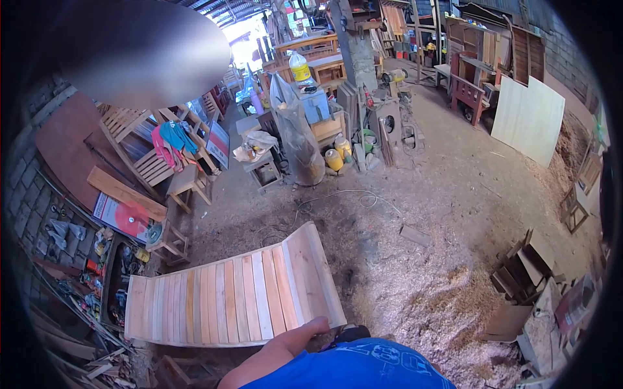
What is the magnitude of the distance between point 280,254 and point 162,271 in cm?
192.0

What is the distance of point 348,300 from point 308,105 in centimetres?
162.8

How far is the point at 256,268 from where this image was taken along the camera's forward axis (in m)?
1.17

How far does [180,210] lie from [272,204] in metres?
1.46

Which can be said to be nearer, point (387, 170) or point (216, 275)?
point (216, 275)

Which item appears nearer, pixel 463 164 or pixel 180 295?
pixel 180 295

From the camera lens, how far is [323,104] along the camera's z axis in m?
1.68

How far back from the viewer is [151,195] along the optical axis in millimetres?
2396

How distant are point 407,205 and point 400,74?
140.0 cm

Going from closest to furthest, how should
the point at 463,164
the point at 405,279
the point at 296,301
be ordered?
the point at 296,301, the point at 405,279, the point at 463,164

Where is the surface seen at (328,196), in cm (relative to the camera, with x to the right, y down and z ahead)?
(16.5, -0.5, 192.1)

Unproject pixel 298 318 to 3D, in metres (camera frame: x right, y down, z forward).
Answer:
(-0.065, 0.633, 0.906)

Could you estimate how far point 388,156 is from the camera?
2.00 m

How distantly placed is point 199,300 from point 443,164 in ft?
8.73

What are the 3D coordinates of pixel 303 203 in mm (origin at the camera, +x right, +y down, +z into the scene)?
(-74, 58, 1982)

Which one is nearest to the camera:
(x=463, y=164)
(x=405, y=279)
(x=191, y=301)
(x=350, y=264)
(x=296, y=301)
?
(x=296, y=301)

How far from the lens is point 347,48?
149.8cm

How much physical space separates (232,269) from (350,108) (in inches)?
74.07

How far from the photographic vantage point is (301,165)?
72.02 inches

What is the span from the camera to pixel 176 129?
6.171ft

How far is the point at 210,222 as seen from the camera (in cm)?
214.5

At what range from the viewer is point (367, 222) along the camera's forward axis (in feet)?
5.53

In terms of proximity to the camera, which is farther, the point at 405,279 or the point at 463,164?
the point at 463,164
